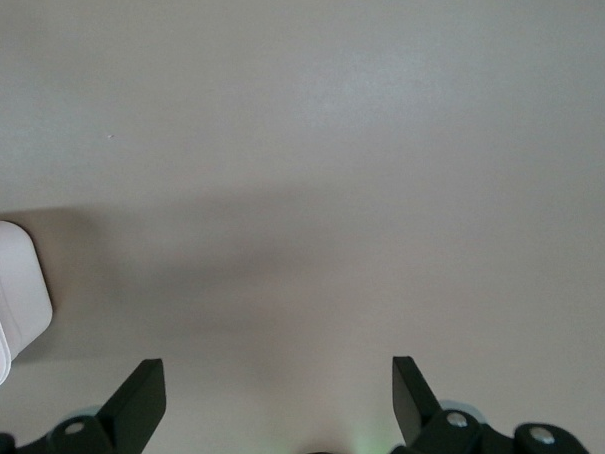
### What distance is the box at (13,283) from the camera at?
Options: 133mm | 211mm | 533mm | 335mm
533mm

### Which is nearer to us in this shot, the spot at pixel (343,430) or the spot at pixel (178,160)?
Options: the spot at pixel (343,430) | the spot at pixel (178,160)
the spot at pixel (178,160)

### The spot at pixel (178,160) from the box at (13,283), distance?
Options: 282mm | 402mm
282mm

### how far away is the spot at pixel (127,220) from the camera in this shot
Options: 887mm | 1310mm | 600mm
600mm

### What's the distance from my viewpoint to the spot at pixel (352,187)?
Options: 576mm | 264mm | 1256mm
576mm

